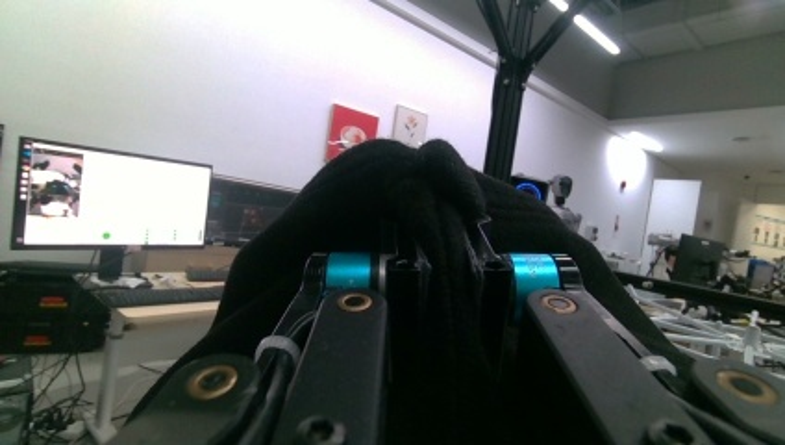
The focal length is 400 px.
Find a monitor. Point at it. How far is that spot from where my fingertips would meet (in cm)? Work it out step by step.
Where the fingertips would meet: at (427, 249), depth ~ 11.4 cm
Monitor: at (104, 199), depth ~ 143.5 cm
Forward = object depth - fingertip depth = 143.5 - 11.4 = 132.1 cm
Right of the fingertips ~ -104.7 cm
Down from the fingertips ~ -9.1 cm
Straight-line distance = sqrt(forward**2 + right**2 + down**2) = sqrt(132.1**2 + (-104.7)**2 + (-9.1)**2) = 168.8 cm
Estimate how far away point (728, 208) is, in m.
5.948
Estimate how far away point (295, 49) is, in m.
3.147
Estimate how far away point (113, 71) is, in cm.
248.5
